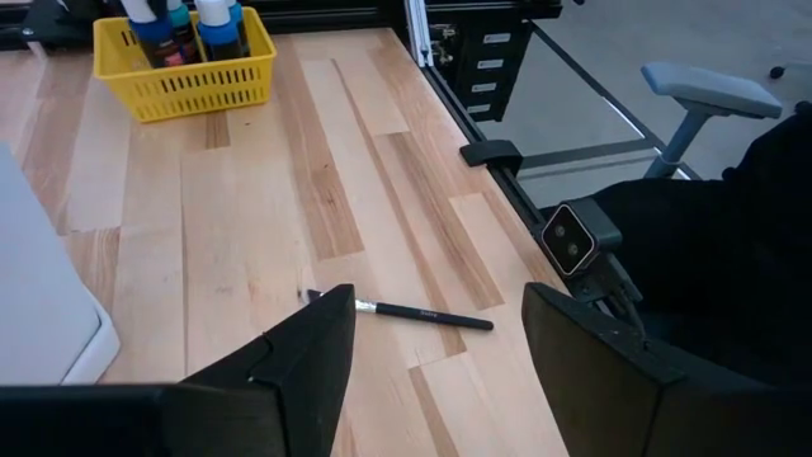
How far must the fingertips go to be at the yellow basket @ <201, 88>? 0.382 metres
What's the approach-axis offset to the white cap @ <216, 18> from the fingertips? 0.315 metres
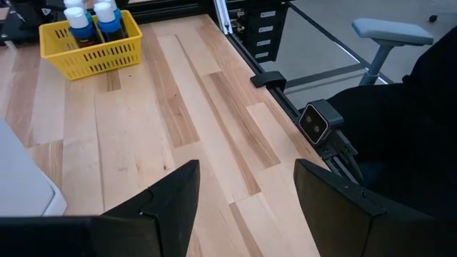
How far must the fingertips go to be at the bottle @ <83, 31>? 0.395 metres
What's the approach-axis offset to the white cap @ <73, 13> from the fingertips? 0.294 metres
